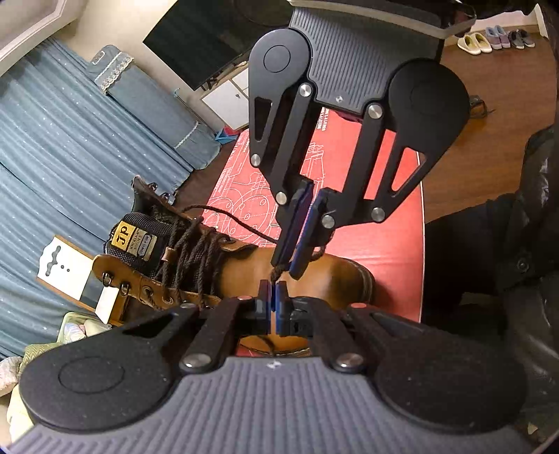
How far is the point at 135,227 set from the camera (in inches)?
9.13

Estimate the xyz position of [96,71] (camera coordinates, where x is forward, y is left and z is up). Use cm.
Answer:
(169.6, 166.6, 142.2)

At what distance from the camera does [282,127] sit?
0.136 m

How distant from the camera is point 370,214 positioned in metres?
0.129

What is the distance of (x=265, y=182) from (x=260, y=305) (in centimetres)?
33.7

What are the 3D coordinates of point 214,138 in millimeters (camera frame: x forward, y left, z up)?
(2644, 645, 911)

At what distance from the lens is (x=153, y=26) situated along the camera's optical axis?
164.1cm

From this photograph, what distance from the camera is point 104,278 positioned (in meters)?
0.202

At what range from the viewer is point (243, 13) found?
54.55 inches

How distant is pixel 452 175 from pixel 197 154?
234.8 centimetres

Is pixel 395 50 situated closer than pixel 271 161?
Yes

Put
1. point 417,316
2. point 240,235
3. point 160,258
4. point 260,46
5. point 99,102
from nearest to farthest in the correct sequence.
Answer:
point 260,46 < point 417,316 < point 160,258 < point 240,235 < point 99,102

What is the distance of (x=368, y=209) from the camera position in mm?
129

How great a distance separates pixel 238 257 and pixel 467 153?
1.145 metres

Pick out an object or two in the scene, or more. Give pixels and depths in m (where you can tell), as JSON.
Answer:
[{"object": "tan boot", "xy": [314, 276], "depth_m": 0.203}, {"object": "brown lace", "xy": [276, 274]}]

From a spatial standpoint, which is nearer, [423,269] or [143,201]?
[423,269]

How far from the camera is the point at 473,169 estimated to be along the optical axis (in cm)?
83.7

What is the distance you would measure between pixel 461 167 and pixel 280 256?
3.624 feet
